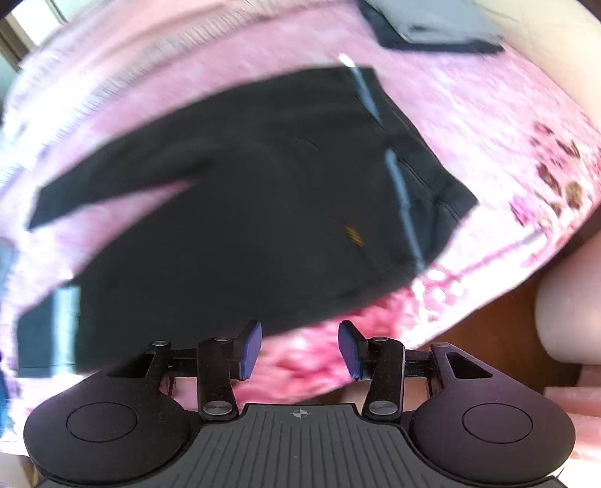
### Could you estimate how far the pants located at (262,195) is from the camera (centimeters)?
33.8 cm

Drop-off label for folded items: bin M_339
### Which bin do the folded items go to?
Bin M_339

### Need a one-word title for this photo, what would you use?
Laundry

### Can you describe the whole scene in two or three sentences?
A pair of black pants with light blue tape strips on it lies spread out on a pink floral bedspread. A dark two-jaw gripper with bluish fingertips is at the bottom of the frame, and some folded grey and dark fabric sits near the top edge.

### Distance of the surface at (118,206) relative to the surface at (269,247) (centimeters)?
30.7 cm

